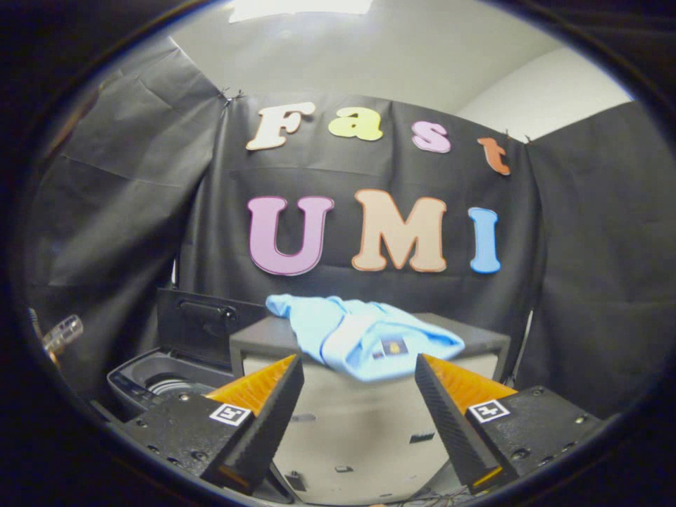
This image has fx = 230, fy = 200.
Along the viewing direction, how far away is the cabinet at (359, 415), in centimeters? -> 21.7 centimeters.
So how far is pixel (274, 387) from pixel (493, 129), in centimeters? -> Best guess: 151.4 centimeters.
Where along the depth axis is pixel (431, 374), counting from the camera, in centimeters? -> It's roughly 10.7 centimeters from the lens.
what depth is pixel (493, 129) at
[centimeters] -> Somewhere near 91.0 centimeters.
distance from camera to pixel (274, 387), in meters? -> 0.099 meters, roughly.
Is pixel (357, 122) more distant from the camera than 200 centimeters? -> no
